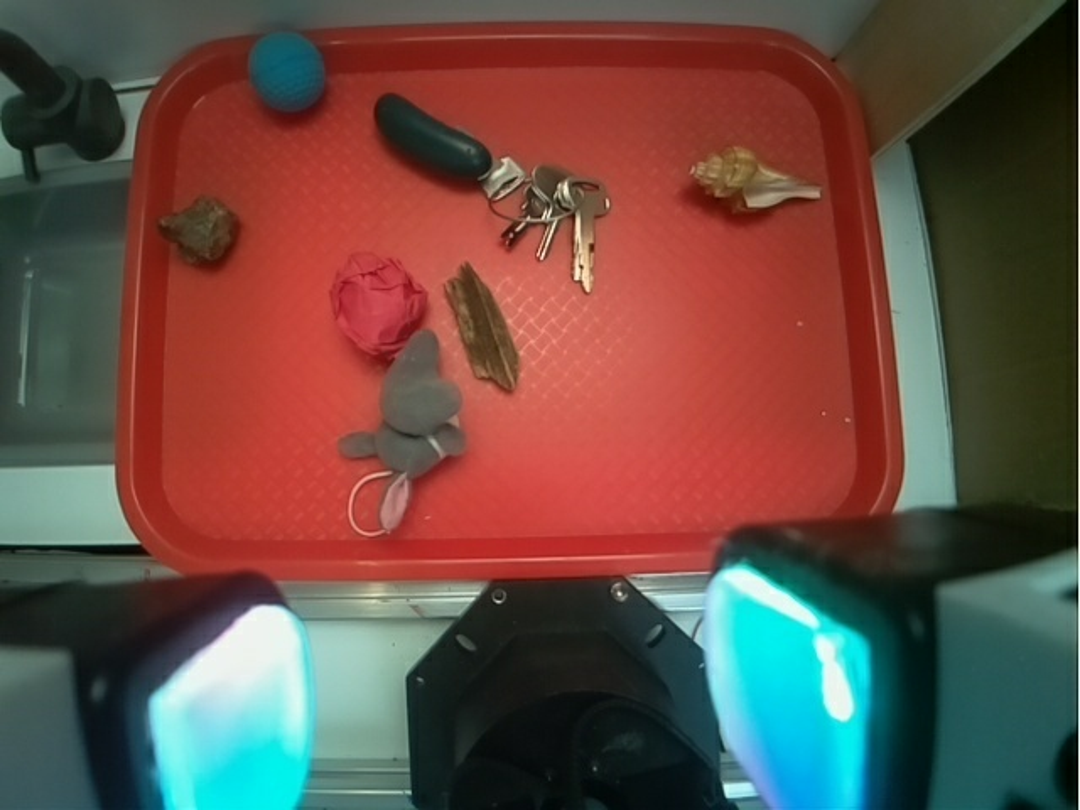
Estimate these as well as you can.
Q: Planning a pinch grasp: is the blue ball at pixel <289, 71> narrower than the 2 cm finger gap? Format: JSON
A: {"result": false}
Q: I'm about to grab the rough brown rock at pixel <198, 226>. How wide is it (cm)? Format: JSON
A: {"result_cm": 3.5}
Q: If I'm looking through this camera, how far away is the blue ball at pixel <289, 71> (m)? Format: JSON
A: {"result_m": 0.284}
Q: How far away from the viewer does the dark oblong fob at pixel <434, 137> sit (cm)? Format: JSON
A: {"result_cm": 29.2}
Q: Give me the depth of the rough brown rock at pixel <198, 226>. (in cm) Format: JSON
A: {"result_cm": 28.8}
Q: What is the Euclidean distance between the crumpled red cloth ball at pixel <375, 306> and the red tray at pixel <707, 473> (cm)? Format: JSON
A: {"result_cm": 19.3}
